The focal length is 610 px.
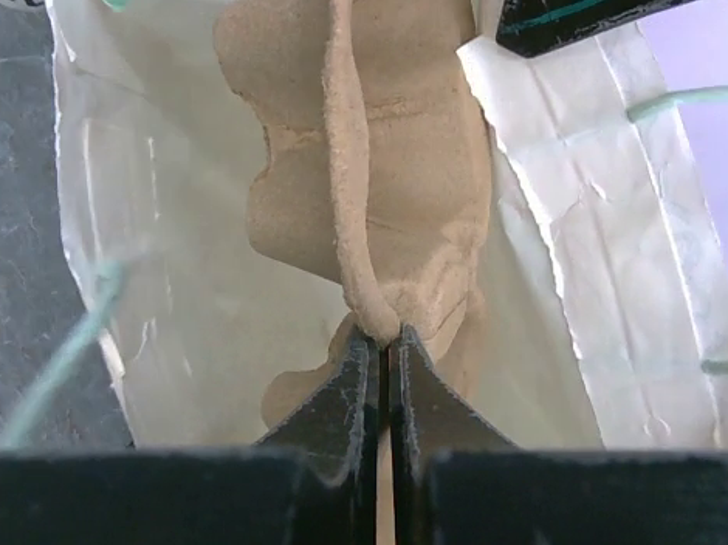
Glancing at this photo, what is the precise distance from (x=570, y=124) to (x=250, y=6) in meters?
0.098

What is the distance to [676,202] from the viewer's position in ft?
0.560

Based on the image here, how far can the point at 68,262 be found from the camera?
1.018ft

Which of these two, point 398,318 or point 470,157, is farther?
point 470,157

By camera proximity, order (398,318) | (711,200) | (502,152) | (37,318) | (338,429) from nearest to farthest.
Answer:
(338,429) → (398,318) → (502,152) → (37,318) → (711,200)

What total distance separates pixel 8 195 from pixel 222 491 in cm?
31.5

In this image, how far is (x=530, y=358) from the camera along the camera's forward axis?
215mm

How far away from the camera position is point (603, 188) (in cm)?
18.0

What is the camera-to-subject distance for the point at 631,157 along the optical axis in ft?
0.567

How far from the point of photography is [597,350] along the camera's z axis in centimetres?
19.8

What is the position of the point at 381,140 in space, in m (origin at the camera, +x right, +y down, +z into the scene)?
(0.006, -0.041, 0.186)

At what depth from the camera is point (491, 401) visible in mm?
223

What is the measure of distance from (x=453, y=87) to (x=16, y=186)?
0.230 meters

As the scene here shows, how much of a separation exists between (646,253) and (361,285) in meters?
0.105

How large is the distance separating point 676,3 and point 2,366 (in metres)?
0.311

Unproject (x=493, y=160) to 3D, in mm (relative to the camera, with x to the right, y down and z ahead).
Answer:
(41, -36, 190)

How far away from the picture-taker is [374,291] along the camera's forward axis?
0.414 feet

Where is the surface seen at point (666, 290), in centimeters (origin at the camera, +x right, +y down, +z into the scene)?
(9.2, 0.5, 17.9)

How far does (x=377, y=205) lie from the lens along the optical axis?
18.1 cm

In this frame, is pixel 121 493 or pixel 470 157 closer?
pixel 121 493

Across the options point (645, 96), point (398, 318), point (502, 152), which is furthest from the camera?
point (502, 152)

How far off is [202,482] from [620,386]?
191mm

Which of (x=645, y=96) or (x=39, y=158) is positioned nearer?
(x=645, y=96)
